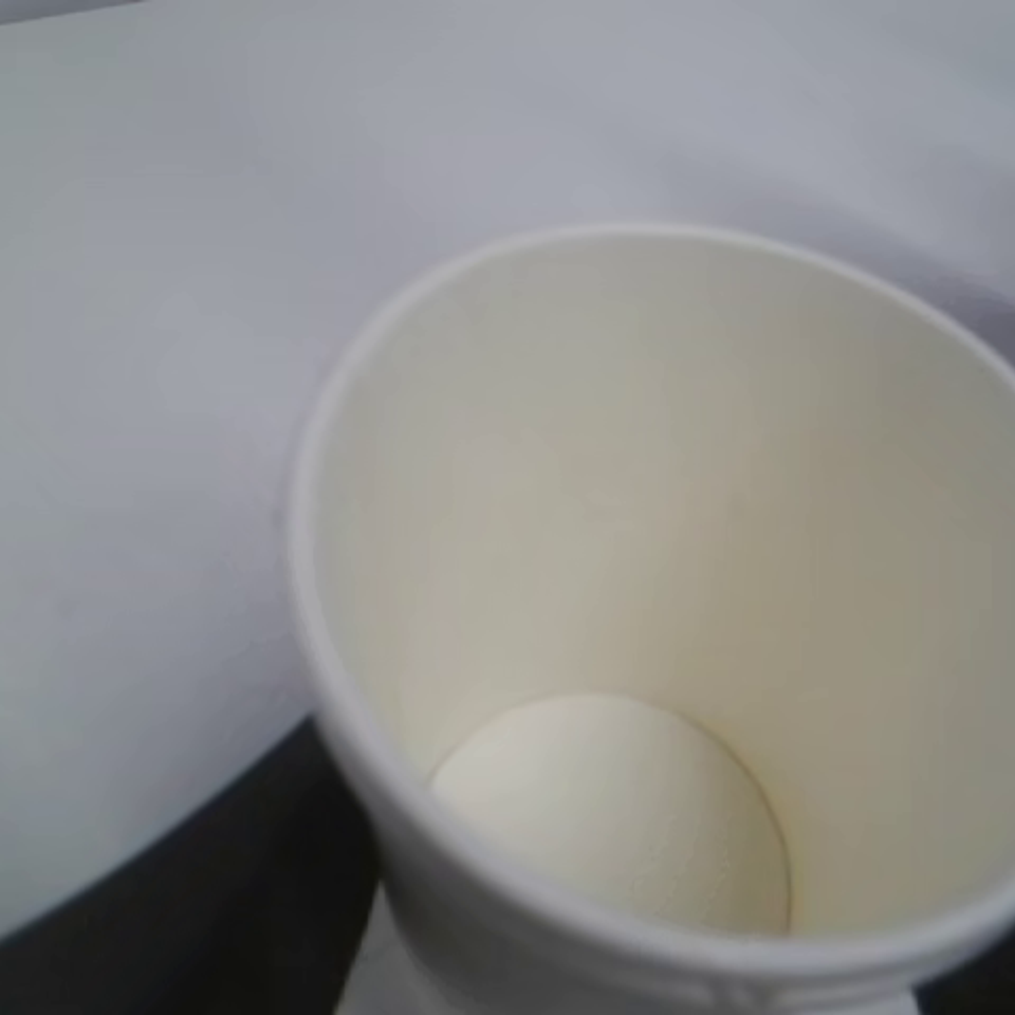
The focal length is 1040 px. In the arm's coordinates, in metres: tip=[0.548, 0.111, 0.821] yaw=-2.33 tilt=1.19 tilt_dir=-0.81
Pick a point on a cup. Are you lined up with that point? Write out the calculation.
Cup: pixel (711, 637)
Going straight down, the gripper lands at: (606, 889)
Offset right in the picture ≈ 0.011 m
Offset up in the picture ≈ 0.026 m
Picture right, in the arm's axes = (cos(yaw), sin(yaw)) = (cos(-2.33), sin(-2.33)) = (-0.688, -0.725)
Picture up, in the arm's axes = (-sin(yaw), cos(yaw)) = (0.725, -0.688)
Move = offset right * picture right + offset up * picture up = 0.011 * (-0.688, -0.725) + 0.026 * (0.725, -0.688) = (0.011, -0.026) m
Target = tip + move = (0.548, 0.111) + (0.011, -0.026) = (0.559, 0.085) m
Distance to move = sqrt(0.011^2 + (-0.026)^2) = 0.028 m
Lined up (within 0.02 m)? 0.028 >= 0.02, so no
